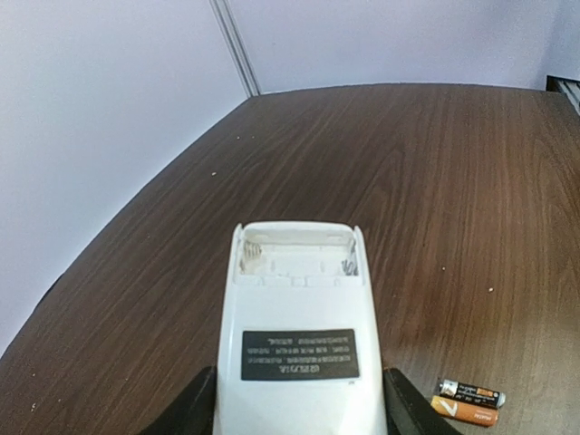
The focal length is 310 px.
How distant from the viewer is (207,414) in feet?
0.246

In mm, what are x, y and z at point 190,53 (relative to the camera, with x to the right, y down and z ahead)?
(-236, -382, 574)

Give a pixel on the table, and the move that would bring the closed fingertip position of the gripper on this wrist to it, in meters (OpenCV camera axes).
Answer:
(435, 180), offset (0.145, -0.101, 0.205)

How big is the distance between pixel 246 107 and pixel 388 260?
55.0cm

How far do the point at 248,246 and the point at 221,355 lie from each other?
0.049 metres

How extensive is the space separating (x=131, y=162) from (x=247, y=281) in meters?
0.509

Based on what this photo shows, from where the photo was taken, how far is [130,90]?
475mm

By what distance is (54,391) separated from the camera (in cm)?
22.8

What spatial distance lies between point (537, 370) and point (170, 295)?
323mm

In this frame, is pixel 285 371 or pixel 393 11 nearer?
pixel 285 371

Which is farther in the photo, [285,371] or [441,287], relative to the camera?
[441,287]

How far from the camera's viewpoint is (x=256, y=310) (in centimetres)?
10.0

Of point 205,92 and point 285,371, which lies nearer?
point 285,371

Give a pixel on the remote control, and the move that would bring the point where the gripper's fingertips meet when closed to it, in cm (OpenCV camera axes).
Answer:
(299,304), offset (0.0, -2.7, 0.9)

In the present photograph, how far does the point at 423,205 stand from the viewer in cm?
27.8

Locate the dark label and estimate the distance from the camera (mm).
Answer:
(299,354), 90 mm

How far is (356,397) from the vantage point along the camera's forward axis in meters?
0.081

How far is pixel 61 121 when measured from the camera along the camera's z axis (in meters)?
0.378

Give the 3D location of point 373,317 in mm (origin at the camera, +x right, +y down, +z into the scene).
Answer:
(27, 32, 101)

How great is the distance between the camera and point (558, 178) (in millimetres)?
242
